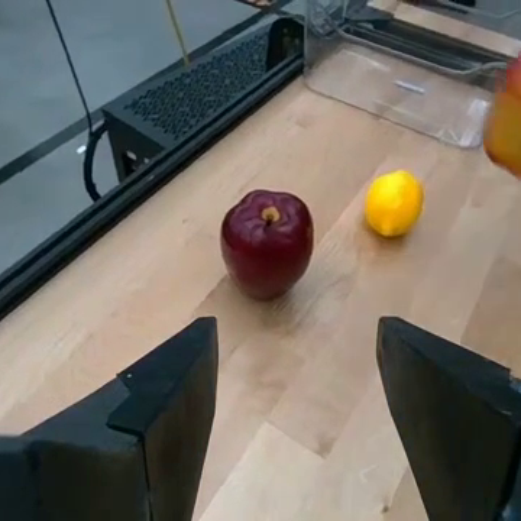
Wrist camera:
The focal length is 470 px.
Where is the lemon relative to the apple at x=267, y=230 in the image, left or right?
right
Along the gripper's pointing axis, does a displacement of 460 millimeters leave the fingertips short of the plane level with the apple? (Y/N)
N
